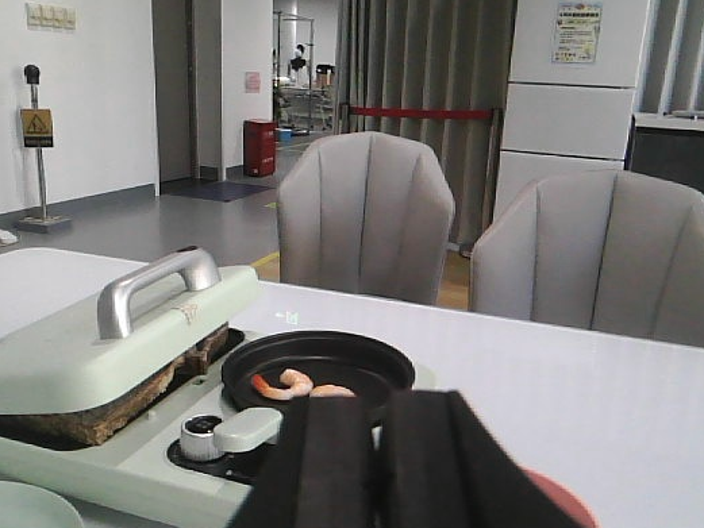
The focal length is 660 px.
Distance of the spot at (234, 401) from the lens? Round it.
About 53 centimetres.
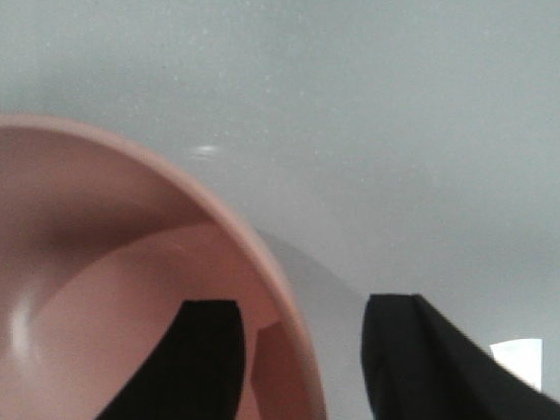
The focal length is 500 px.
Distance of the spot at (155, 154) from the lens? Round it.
About 16 centimetres.
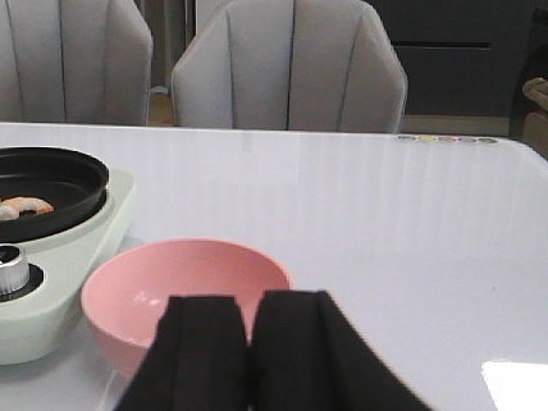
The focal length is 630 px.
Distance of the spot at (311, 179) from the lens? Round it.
About 74 centimetres.
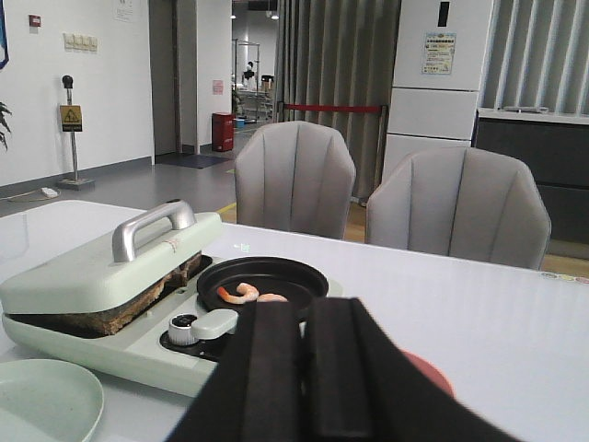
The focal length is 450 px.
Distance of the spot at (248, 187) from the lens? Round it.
About 181 centimetres.
